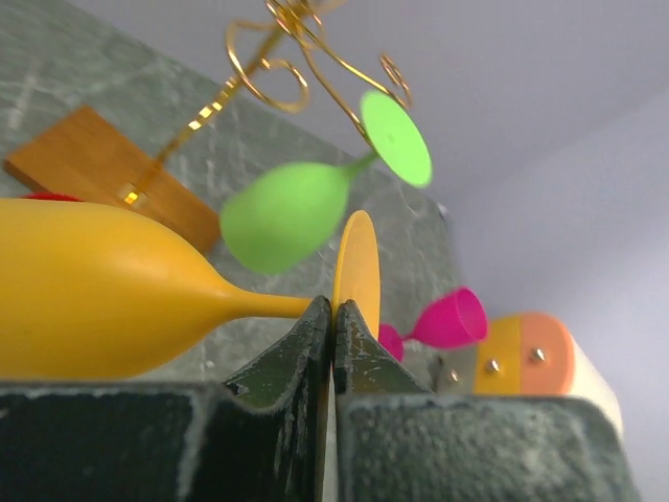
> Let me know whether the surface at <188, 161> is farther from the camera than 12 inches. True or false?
True.
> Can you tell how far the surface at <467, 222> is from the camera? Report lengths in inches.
The camera is 42.5 inches from the surface at <467, 222>.
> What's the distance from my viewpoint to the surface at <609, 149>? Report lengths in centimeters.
I'd estimate 86.5 centimeters.
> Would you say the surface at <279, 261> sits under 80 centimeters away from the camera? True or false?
True.
